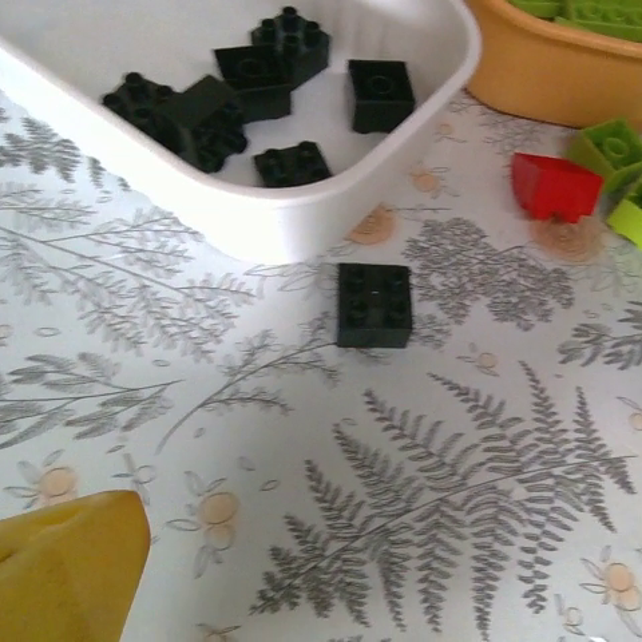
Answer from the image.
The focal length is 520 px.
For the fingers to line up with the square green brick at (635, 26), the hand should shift 14.9 centimeters right.
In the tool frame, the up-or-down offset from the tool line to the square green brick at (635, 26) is 9.8 centimeters up.
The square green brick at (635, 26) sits 32.4 centimeters from the camera.
